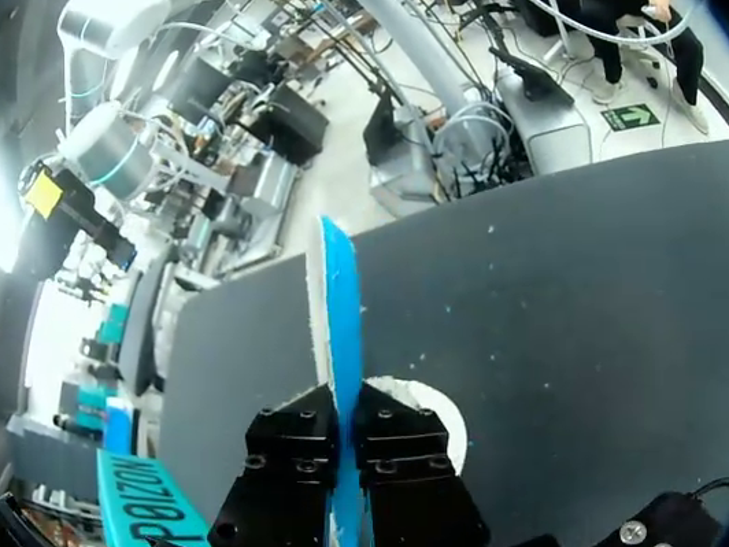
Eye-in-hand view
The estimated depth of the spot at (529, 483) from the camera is 4.4 in.
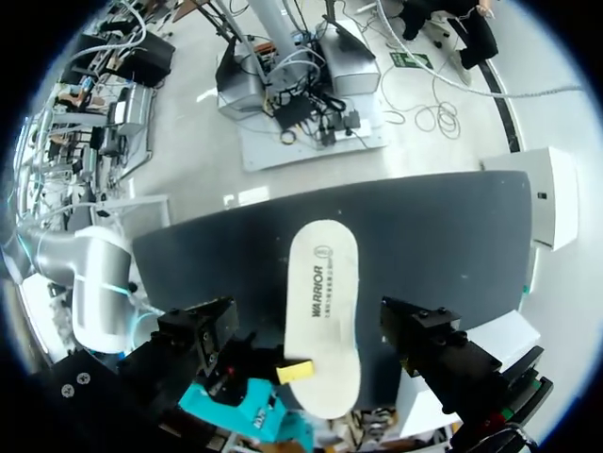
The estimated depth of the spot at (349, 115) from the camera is 33.5 in.
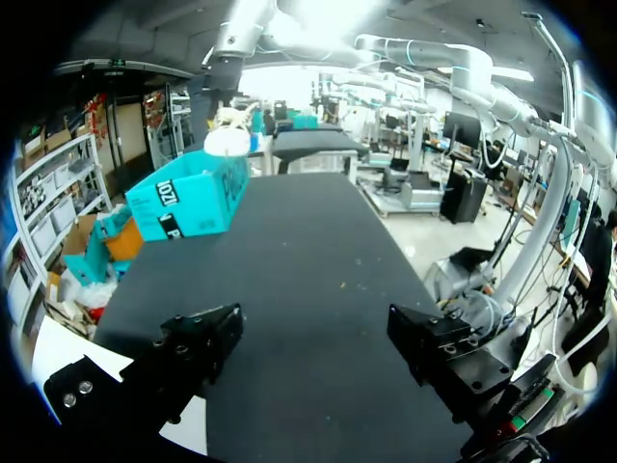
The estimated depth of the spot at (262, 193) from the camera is 26.2 in.
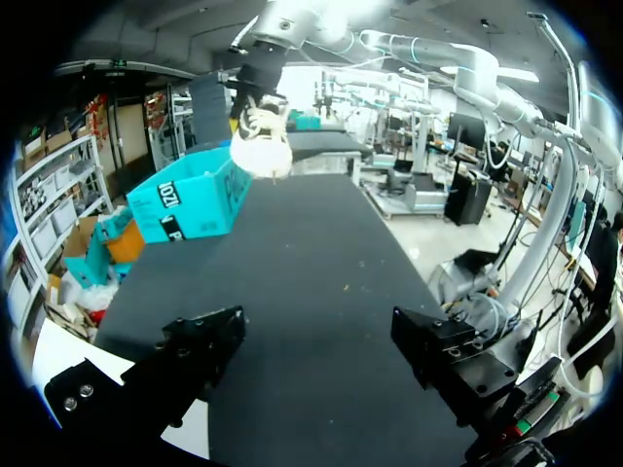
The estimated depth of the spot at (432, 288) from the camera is 40.6 in.
